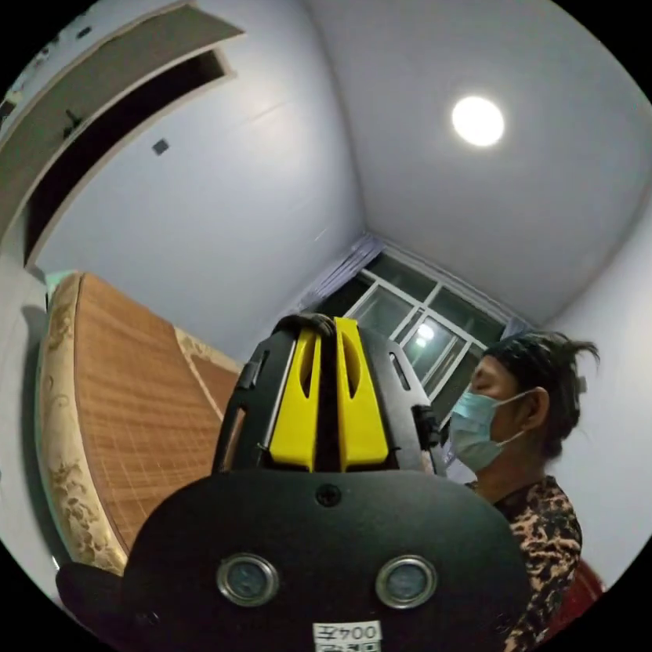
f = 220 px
Judging by depth only, is pixel (426,303) nearer to the viewer than pixel (373,259)? Write 1 for yes and 0 for no.

1

Pixel (371,232) vs pixel (461,301): how much deeper into the scene is the first?

0.79 m

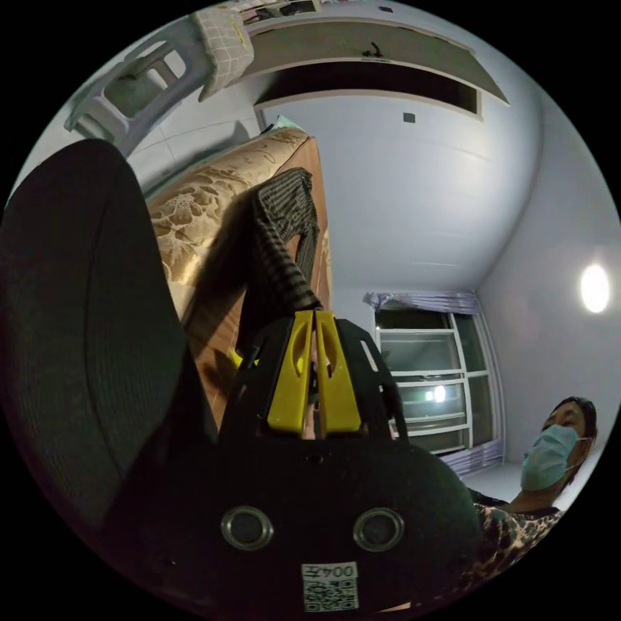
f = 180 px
Judging by depth only, is pixel (403,336) nearer to the viewer than pixel (178,284)? Write 1 for yes and 0 for no.

0

